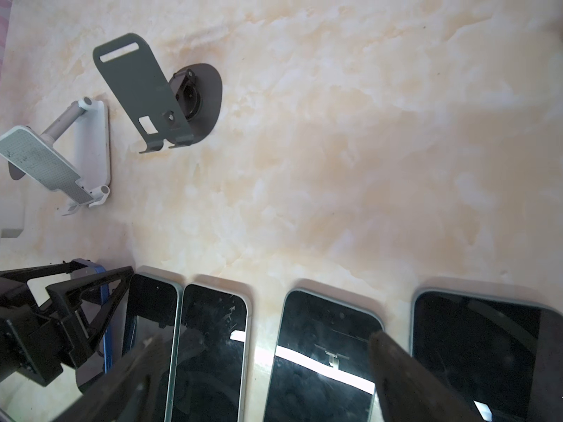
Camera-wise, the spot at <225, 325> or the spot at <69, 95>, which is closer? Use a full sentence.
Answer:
Between the spot at <225, 325> and the spot at <69, 95>, the one more in the foreground is the spot at <225, 325>.
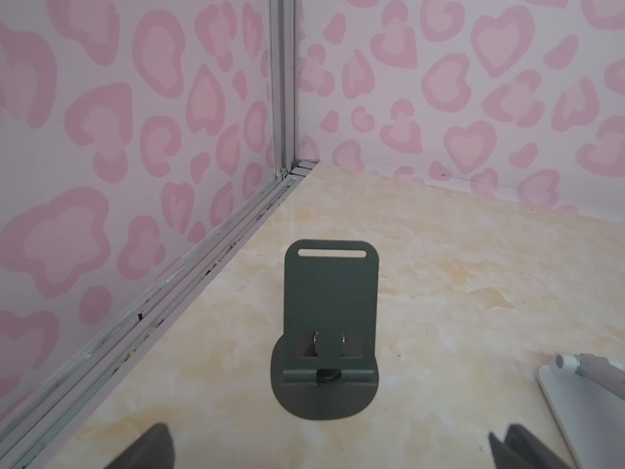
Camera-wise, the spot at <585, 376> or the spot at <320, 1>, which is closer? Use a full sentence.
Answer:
Between the spot at <585, 376> and the spot at <320, 1>, the one more in the foreground is the spot at <585, 376>.
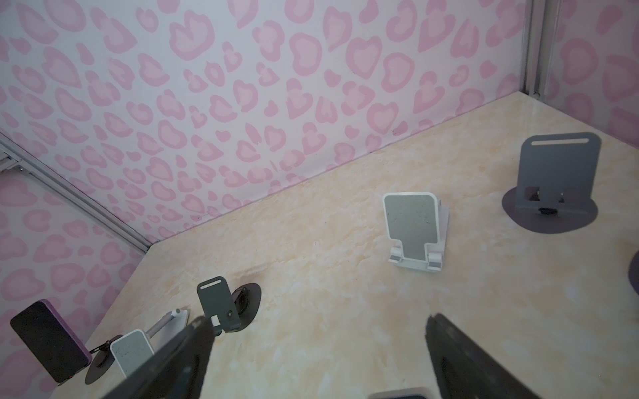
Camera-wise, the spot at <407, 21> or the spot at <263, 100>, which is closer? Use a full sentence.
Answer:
Between the spot at <407, 21> and the spot at <263, 100>, the one more in the foreground is the spot at <407, 21>.
